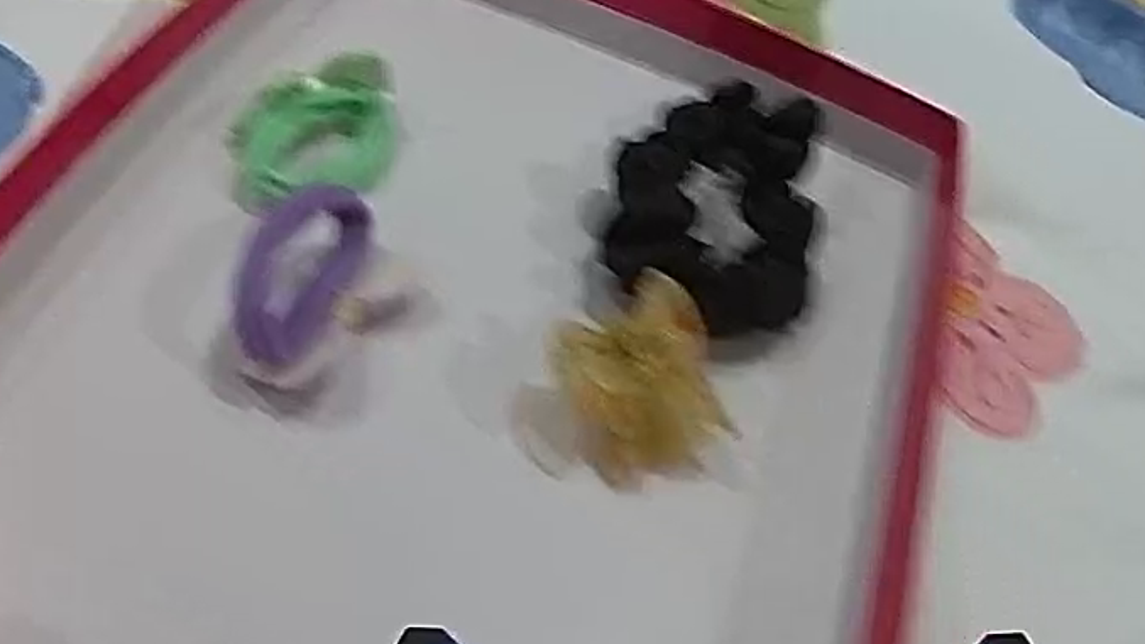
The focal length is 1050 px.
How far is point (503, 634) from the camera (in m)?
0.201
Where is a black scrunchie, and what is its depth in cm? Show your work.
Pixel: (748, 294)
Edge pixels: (612, 196), (817, 222)
Apparent size = √((817 − 612)² + (222 − 196)²) = 207 px
Actual size ≈ 5.5 cm
Depth = focal length × actual size / apparent size = 1050 × 5.5 / 207 = 27.9 cm
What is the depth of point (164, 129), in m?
0.236
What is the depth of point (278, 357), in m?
0.204
